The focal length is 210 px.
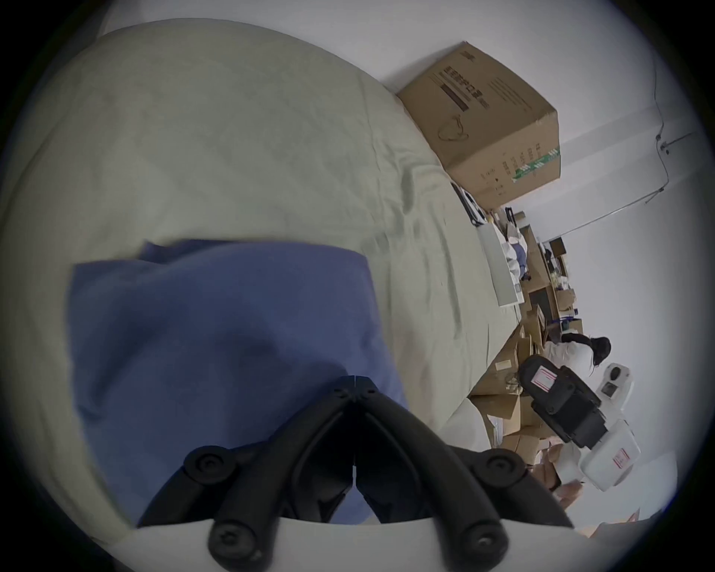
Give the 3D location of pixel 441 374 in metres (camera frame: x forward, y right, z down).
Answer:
(0.255, 0.112, 0.117)

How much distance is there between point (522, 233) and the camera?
1307 millimetres

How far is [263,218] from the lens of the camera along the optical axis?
156 mm

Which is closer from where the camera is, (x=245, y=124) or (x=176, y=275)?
(x=176, y=275)

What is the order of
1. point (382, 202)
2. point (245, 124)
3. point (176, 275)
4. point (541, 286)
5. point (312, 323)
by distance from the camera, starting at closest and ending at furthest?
point (176, 275) < point (312, 323) < point (245, 124) < point (382, 202) < point (541, 286)

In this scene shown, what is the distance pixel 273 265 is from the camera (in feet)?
0.46

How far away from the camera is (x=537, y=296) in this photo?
1591mm

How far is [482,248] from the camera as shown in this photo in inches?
23.29

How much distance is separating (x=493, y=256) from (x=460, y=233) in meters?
0.21

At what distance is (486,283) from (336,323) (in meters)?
0.50

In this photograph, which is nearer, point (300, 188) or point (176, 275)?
point (176, 275)

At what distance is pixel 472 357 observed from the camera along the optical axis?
0.33 metres

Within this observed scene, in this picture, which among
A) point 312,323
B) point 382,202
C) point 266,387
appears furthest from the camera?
point 382,202

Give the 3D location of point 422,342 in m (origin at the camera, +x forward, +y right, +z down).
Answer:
(0.243, 0.078, 0.067)

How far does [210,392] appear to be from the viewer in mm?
96

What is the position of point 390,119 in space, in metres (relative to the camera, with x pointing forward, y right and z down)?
(0.465, 0.089, -0.465)

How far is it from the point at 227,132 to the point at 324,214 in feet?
0.46

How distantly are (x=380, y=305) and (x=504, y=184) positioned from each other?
0.93m

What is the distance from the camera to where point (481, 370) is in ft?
1.15

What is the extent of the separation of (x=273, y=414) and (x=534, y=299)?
2.24 m

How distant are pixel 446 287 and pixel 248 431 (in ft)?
1.06

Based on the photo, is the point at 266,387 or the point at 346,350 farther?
the point at 346,350

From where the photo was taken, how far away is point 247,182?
15.3 cm
